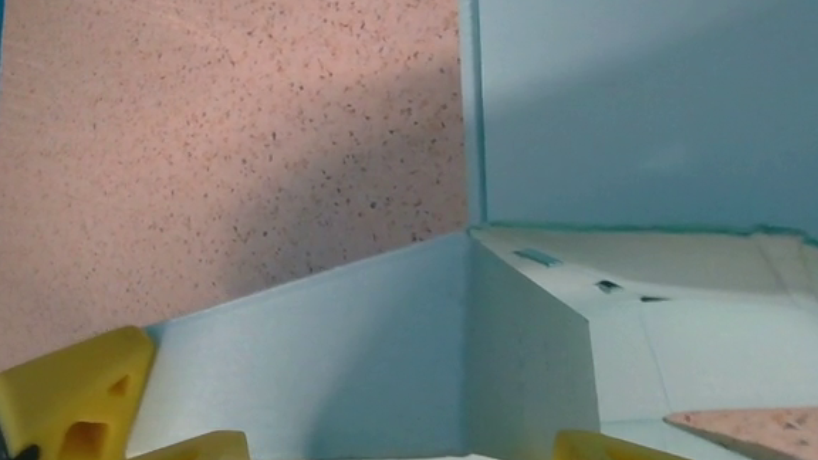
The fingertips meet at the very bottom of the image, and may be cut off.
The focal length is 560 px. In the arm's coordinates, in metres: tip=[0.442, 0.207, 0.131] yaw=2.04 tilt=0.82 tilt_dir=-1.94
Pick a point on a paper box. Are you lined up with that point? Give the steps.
Paper box: at (361, 361)
Spot straight below the gripper: (399, 457)
Gap right in the picture ≈ -0.009 m
Gap up in the picture ≈ 0.016 m
Picture right, in the arm's axes = (cos(yaw), sin(yaw)) = (cos(2.04), sin(2.04)) = (-0.452, 0.892)
Picture up, in the arm's axes = (-sin(yaw), cos(yaw)) = (-0.892, -0.452)
Move = gap right * picture right + gap up * picture up = -0.009 * (-0.452, 0.892) + 0.016 * (-0.892, -0.452) = (-0.010, -0.015) m
Goal = tip + move = (0.442, 0.207) + (-0.010, -0.015) = (0.432, 0.192) m
Length of the move = sqrt((-0.010)^2 + (-0.015)^2) = 0.018 m
Lined up (within 0.02 m)? 0.018 < 0.02, so yes
